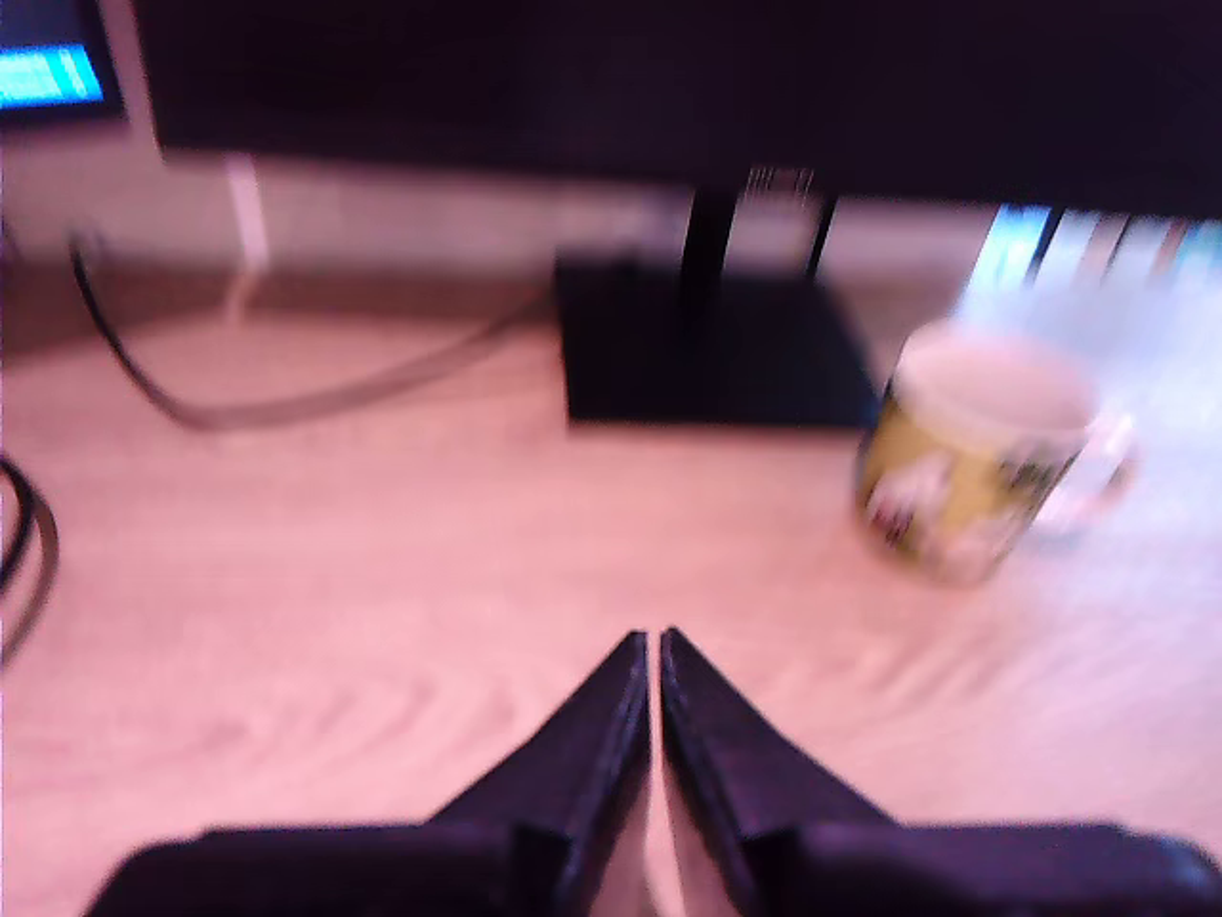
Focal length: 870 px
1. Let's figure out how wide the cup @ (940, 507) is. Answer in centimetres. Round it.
11 cm.
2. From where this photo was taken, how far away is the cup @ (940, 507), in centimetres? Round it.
36 cm.
